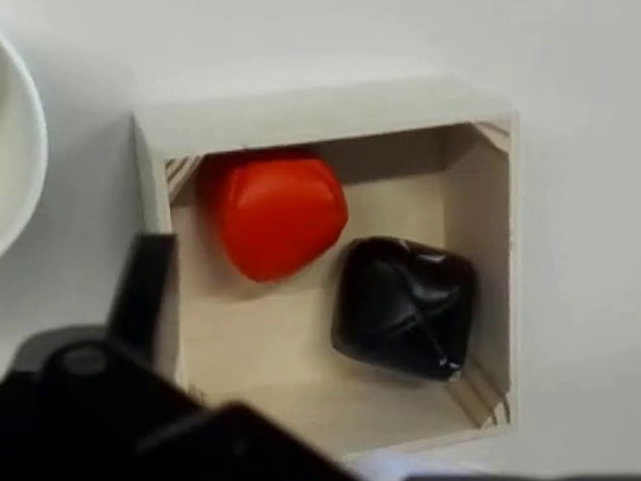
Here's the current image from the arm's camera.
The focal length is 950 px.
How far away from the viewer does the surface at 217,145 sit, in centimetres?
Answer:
approximately 31.0 centimetres
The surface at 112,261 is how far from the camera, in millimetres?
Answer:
approximately 374 millimetres
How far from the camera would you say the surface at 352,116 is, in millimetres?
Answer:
approximately 334 millimetres
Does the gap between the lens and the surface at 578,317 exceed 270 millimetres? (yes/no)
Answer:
yes
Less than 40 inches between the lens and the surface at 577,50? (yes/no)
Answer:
yes
